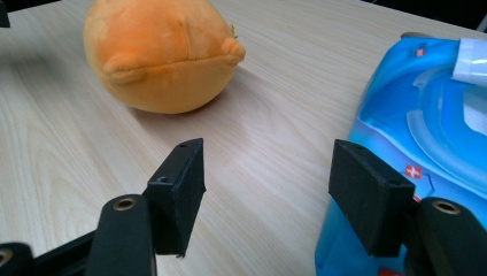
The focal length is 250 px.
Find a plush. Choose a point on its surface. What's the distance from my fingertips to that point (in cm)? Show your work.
Where the fingertips would meet: at (262, 152), depth ≈ 11.2 cm
Plush: at (155, 52), depth ≈ 18.0 cm
Forward = object depth - fingertip depth = 18.0 - 11.2 = 6.8 cm
Right of the fingertips ≈ -7.2 cm
Down from the fingertips ≈ -6.8 cm
Straight-line distance = √(forward² + right² + down²) = √(6.8² + (-7.2)² + (-6.8)²) = 12.0 cm
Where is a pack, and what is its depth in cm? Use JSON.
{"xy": [424, 115], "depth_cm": 13.9}
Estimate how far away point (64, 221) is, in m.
0.17
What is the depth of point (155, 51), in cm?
18.0
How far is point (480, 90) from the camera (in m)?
0.15
